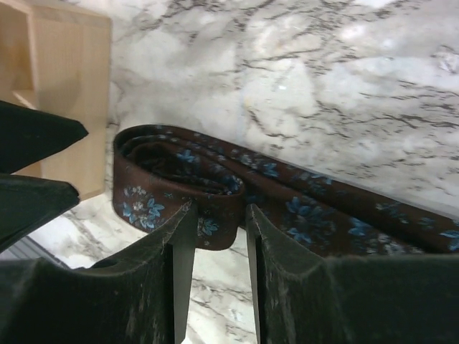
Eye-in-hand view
Query: Am I to the right of the wooden compartment box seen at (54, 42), meaning I should slide left? Reply YES or NO.
Result: YES.
Query: How far off is the looped fabric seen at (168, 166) from the hand's fingertips?
Result: 2.1in.
Query: Estimate how much forward motion is left before the fingertips draw even with the wooden compartment box.
Result: 4.1in.
